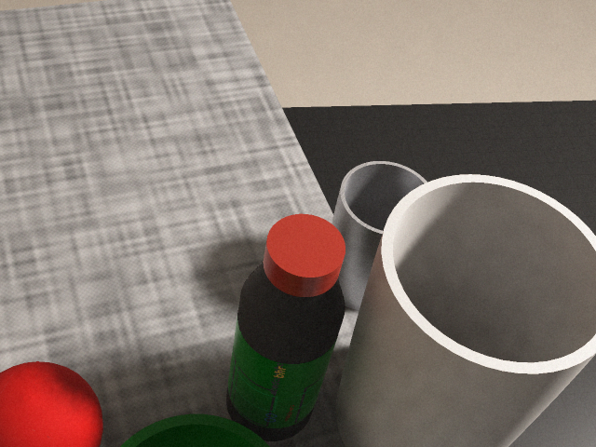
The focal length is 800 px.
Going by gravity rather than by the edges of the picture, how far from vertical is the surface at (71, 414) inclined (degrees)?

53

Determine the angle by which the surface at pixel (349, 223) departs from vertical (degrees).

0

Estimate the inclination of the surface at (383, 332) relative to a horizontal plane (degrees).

89

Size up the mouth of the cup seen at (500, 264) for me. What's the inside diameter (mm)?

83

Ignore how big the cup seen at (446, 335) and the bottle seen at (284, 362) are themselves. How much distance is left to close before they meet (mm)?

7

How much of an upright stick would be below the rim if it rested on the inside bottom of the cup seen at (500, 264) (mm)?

123

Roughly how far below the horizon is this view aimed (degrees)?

50

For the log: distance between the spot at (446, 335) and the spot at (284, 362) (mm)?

118

